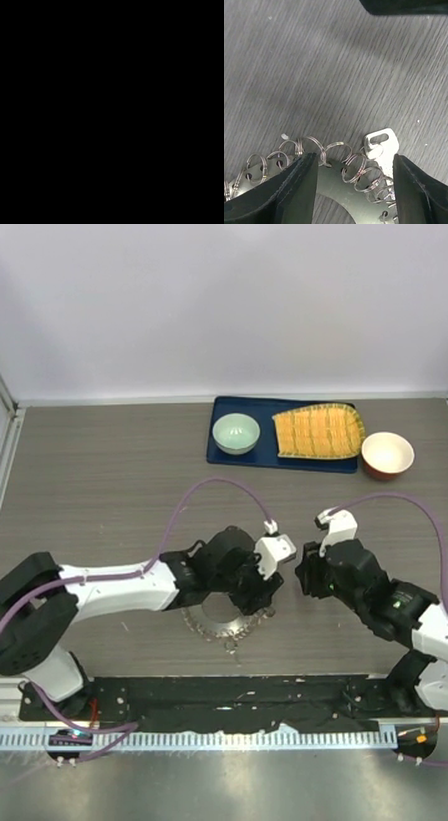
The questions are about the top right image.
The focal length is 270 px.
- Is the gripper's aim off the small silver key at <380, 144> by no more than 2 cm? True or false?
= false
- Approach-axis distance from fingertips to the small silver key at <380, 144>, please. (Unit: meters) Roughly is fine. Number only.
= 0.03
